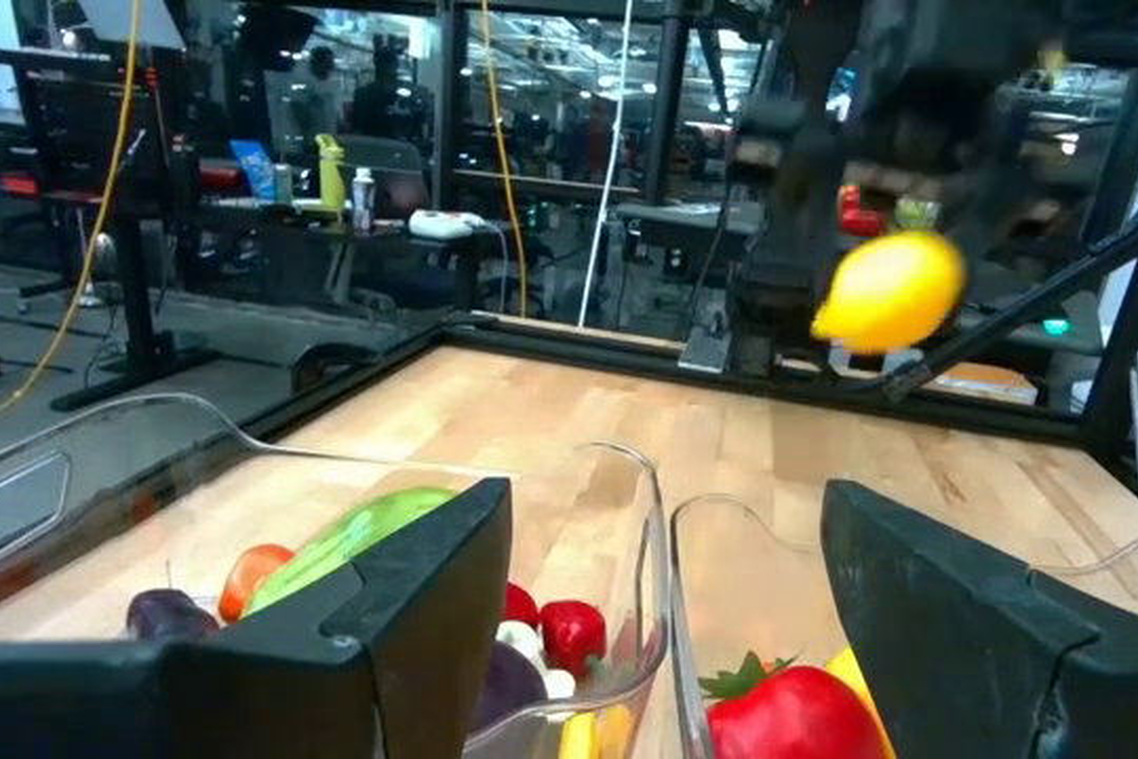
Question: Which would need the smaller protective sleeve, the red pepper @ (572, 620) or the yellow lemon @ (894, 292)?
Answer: The red pepper

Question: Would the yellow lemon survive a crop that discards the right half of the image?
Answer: No

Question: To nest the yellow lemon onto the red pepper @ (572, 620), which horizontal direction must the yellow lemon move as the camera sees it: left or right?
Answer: Left

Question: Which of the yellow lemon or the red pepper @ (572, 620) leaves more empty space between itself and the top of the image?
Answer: The red pepper

